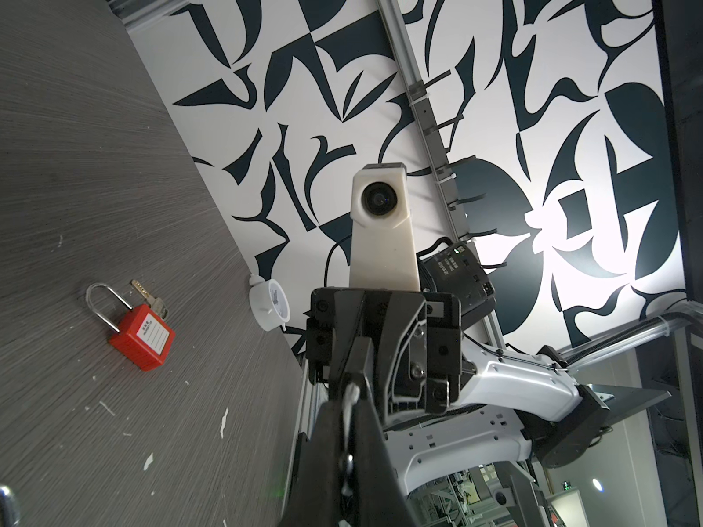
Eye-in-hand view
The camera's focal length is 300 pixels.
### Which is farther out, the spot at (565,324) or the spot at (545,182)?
the spot at (565,324)

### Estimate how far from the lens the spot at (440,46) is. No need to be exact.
about 57 centimetres

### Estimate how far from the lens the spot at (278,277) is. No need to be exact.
about 68 centimetres

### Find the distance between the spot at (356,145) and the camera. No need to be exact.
about 61 centimetres

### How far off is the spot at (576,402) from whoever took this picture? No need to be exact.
about 37 centimetres

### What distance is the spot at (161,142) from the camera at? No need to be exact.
about 45 centimetres

